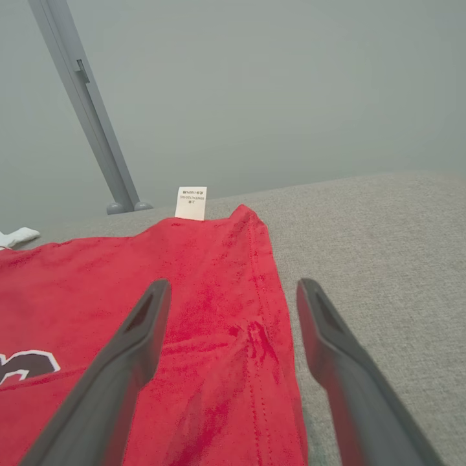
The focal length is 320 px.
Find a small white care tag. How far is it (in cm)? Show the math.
Position in the image: (190, 203)
Edges: (189, 219), (192, 186)
Apparent size = sqrt((192 - 189)^2 + (219 - 186)^2) = 33 px
Physical size ≈ 3.0 cm
Depth = focal length * physical size / apparent size = 320 * 3.0 / 33 = 29.1 cm
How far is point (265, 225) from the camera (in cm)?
27.5
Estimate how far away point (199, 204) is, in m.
0.28
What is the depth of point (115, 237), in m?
0.31
